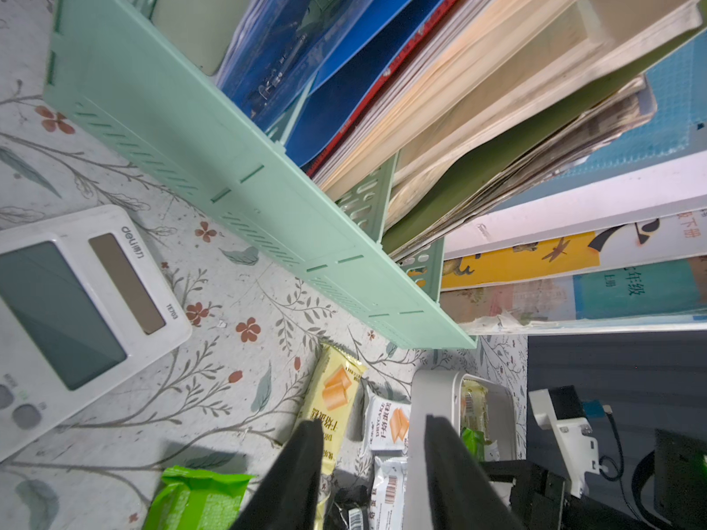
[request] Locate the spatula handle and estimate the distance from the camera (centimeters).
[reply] not found
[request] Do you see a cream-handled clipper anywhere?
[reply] no
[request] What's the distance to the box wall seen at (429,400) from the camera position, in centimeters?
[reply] 31.5 centimetres
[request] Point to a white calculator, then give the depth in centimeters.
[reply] (38,320), 13.3 centimetres
